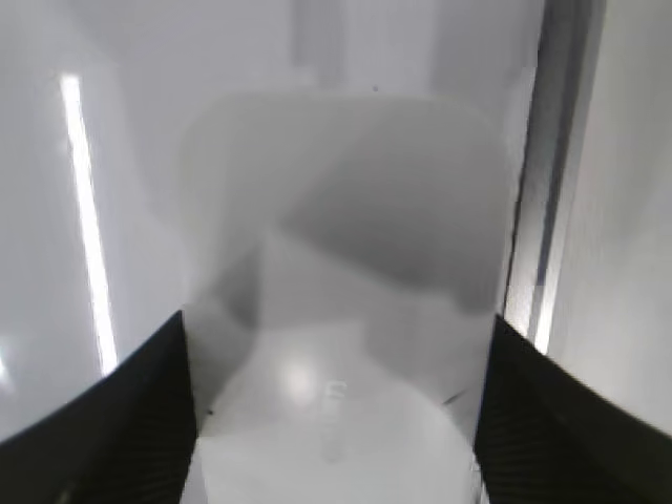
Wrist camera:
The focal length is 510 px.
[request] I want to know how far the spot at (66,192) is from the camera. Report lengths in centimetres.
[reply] Approx. 21.4 cm.
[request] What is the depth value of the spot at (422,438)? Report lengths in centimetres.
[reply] Approx. 11.3 cm.
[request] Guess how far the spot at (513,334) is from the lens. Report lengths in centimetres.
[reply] Approx. 10.2 cm.
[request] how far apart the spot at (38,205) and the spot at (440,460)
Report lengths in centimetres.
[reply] Approx. 19.1 cm.
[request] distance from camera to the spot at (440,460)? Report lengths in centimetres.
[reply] Approx. 11.6 cm.
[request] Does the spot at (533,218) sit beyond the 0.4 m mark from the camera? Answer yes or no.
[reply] No.
